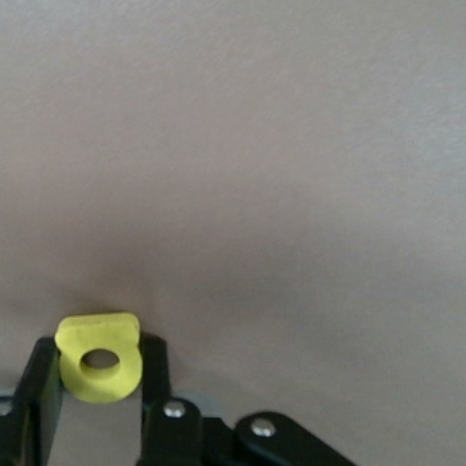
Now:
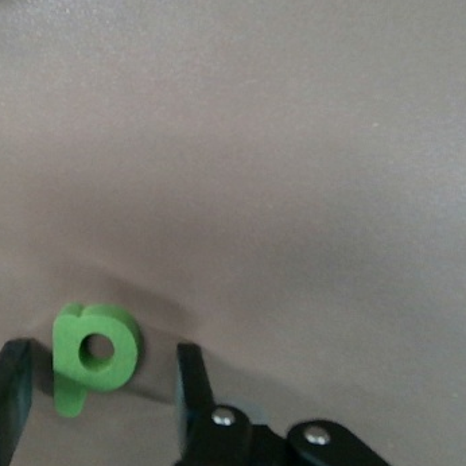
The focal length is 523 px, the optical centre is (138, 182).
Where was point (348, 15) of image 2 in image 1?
out of view
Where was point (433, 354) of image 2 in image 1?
out of view
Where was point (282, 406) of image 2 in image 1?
out of view
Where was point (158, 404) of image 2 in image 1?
out of view
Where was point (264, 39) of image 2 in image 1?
out of view
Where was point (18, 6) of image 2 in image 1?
out of view
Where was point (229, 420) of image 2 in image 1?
on the gripper
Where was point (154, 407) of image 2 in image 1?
out of view
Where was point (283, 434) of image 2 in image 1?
on the gripper
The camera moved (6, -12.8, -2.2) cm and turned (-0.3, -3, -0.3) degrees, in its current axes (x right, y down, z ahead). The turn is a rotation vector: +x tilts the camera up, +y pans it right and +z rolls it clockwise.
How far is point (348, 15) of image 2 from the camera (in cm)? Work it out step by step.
In image 1: out of view, so can't triangulate
Depth ≈ 13.6 cm
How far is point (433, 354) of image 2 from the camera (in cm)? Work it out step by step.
In image 1: out of view, so can't triangulate
Depth ≈ 15.1 cm
